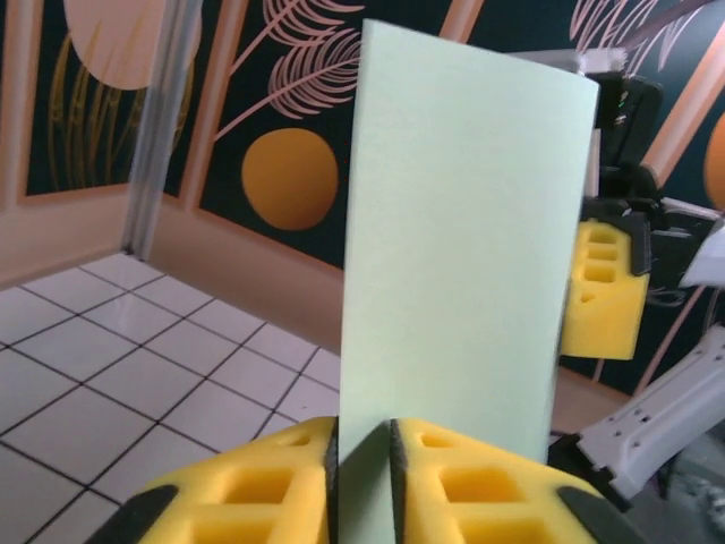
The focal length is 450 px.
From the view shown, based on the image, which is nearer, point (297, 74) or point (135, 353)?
point (135, 353)

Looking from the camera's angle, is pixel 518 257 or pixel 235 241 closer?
pixel 518 257

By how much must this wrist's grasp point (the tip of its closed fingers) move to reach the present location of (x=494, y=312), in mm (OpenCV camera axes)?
(28, -26, 4)

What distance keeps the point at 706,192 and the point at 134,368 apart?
839mm

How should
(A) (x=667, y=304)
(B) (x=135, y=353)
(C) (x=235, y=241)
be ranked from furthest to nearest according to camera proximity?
(C) (x=235, y=241), (A) (x=667, y=304), (B) (x=135, y=353)

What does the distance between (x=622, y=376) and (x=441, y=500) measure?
0.823 metres

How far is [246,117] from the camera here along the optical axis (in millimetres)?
779

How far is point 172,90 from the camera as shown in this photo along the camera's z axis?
77.5cm

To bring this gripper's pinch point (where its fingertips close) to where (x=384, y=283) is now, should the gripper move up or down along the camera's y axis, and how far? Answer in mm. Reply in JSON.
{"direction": "up", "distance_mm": 32}

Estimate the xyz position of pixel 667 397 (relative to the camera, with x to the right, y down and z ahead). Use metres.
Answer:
(0.306, 0.122, 0.441)

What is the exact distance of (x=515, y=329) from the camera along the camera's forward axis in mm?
101

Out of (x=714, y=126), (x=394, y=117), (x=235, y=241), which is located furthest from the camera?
(x=235, y=241)

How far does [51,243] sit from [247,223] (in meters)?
0.309

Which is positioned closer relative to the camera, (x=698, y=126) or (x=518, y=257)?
(x=518, y=257)

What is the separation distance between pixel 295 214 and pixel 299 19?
0.315 meters

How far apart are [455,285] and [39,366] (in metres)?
0.573

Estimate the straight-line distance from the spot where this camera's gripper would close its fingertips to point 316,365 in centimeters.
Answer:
63.1

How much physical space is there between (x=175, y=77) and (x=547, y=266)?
2.723ft

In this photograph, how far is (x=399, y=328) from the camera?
8.8 cm

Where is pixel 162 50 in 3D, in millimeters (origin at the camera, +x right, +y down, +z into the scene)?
(-332, -376, 746)

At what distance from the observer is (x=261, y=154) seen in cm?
79.1

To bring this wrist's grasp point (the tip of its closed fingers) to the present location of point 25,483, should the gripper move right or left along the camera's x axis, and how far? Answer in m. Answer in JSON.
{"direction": "left", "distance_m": 0.292}

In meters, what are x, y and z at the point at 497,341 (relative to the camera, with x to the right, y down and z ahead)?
(0.030, 0.015, 0.099)

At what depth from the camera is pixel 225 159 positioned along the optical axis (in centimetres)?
80.7

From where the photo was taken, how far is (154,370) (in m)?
0.568

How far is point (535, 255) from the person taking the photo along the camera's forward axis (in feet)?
0.326

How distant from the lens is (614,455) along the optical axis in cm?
43.3
